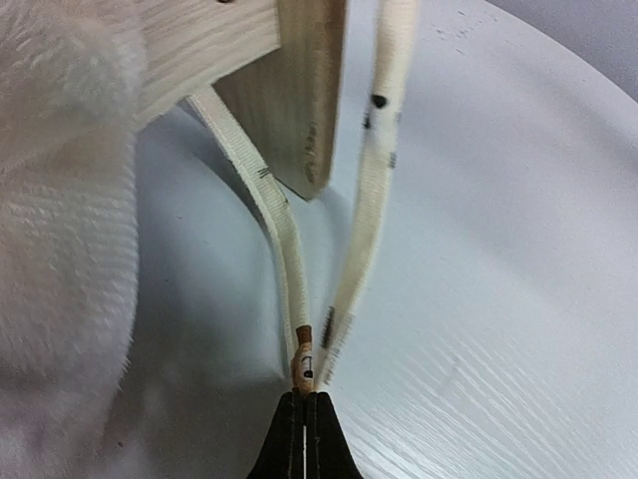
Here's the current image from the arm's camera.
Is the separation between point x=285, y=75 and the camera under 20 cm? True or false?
True
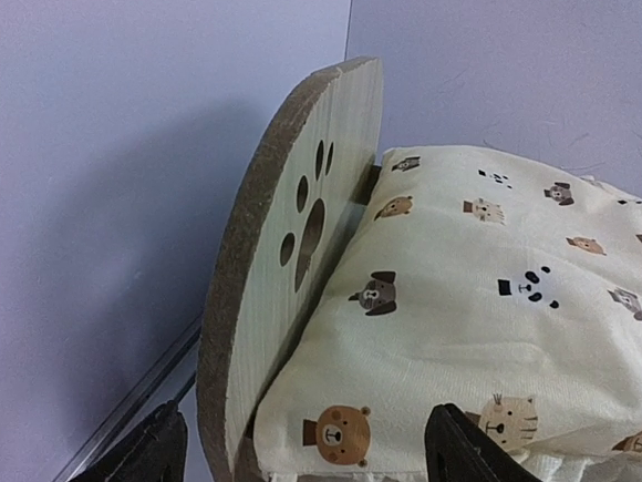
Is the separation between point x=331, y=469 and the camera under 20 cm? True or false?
True
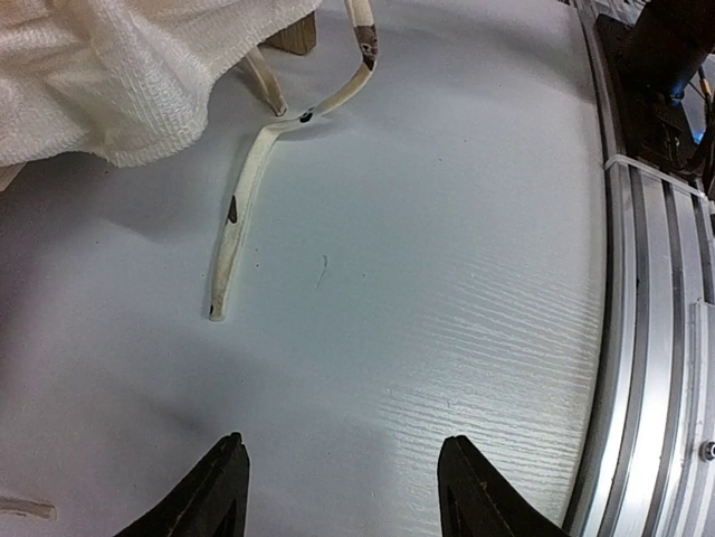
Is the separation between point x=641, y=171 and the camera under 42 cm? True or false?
True
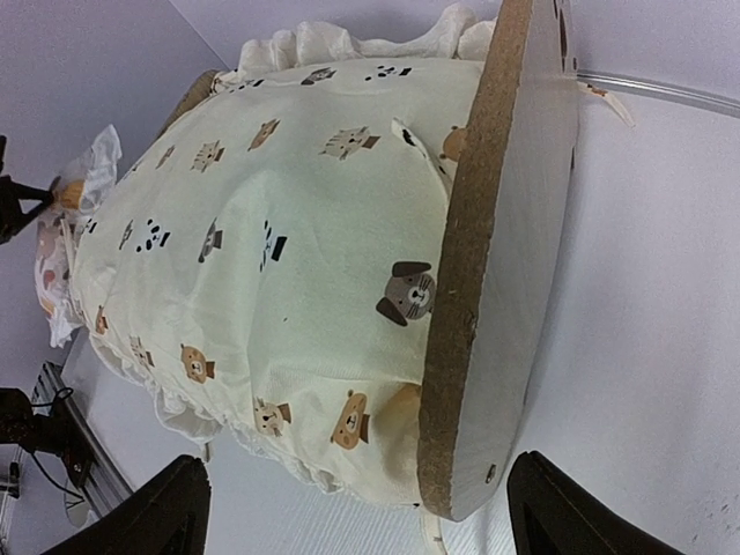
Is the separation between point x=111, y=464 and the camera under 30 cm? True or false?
False
